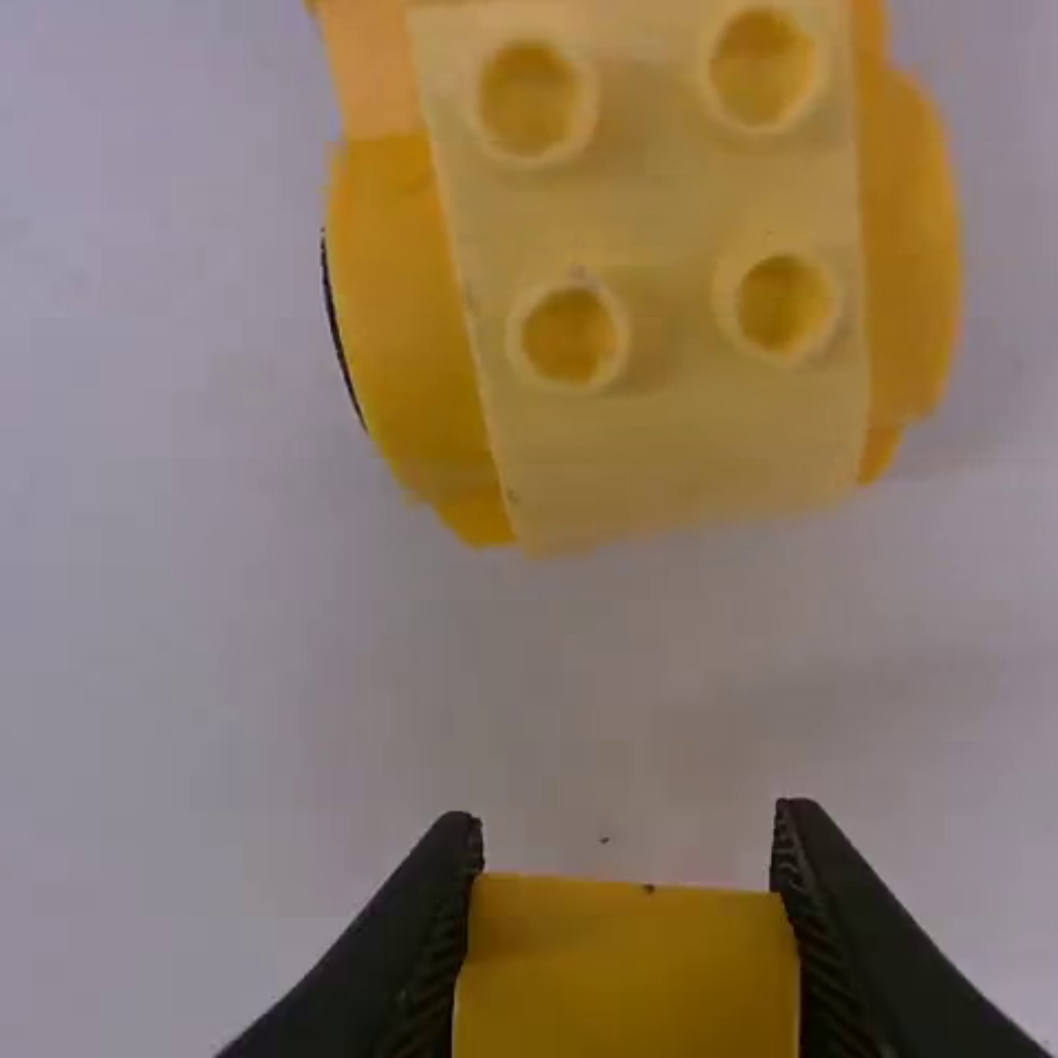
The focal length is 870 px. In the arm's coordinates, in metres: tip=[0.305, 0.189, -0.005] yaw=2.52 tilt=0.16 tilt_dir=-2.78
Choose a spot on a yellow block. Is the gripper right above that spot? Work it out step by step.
Yellow block: pixel (627, 975)
Spot straight below the gripper: (639, 856)
Offset right in the picture ≈ -0.002 m
Offset up in the picture ≈ -0.003 m
Picture right, in the arm's axes = (cos(yaw), sin(yaw)) = (cos(2.52), sin(2.52)) = (-0.813, 0.582)
Picture up, in the arm's axes = (-sin(yaw), cos(yaw)) = (-0.582, -0.813)
Move = offset right × picture right + offset up × picture up = -0.002 × (-0.813, 0.582) + (-0.003) × (-0.582, -0.813) = (0.003, 0.001) m
Goal = tip + move = (0.305, 0.189) + (0.003, 0.001) = (0.308, 0.190) m
Length of the move = √(0.003² + 0.001²) = 0.003 m
Lined up (within 0.02 m)? 0.003 < 0.02, so yes
